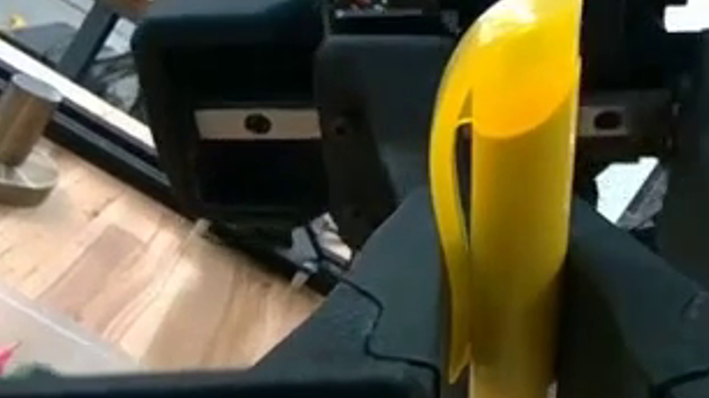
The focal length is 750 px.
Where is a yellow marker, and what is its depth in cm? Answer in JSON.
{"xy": [510, 86], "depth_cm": 8.2}
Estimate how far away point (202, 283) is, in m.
0.635
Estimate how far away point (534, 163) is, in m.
0.082
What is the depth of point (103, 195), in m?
0.668
